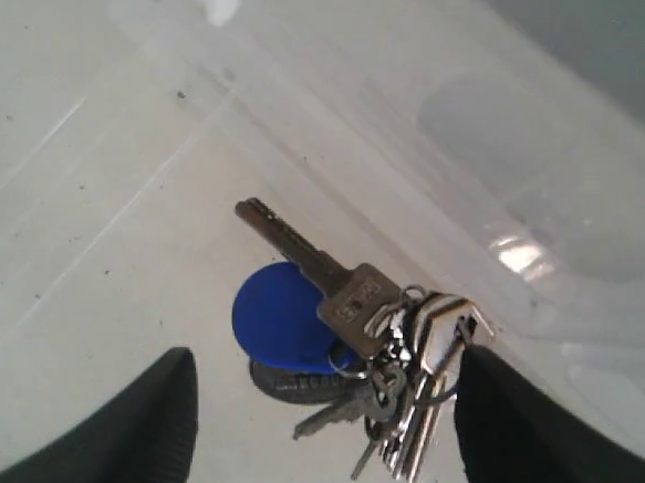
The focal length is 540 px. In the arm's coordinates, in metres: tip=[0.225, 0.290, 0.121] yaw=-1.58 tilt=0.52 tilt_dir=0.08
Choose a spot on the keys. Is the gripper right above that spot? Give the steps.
Keys: pixel (362, 306)
Where the gripper would land: (334, 373)
Offset right in the picture ≈ 0.008 m
Offset up in the picture ≈ 0.018 m
Picture right, in the arm's axes = (cos(yaw), sin(yaw)) = (cos(-1.58), sin(-1.58)) = (-0.009, -1.000)
Picture up, in the arm's axes = (-sin(yaw), cos(yaw)) = (1.000, -0.009)
Move = offset right × picture right + offset up × picture up = 0.008 × (-0.009, -1.000) + 0.018 × (1.000, -0.009) = (0.018, -0.008) m
Target = tip + move = (0.225, 0.290) + (0.018, -0.008) = (0.243, 0.282) m
Length of the move = √(0.018² + (-0.008)²) = 0.01970 m
Lined up (within 0.02 m)? 0.01970 < 0.02, so yes
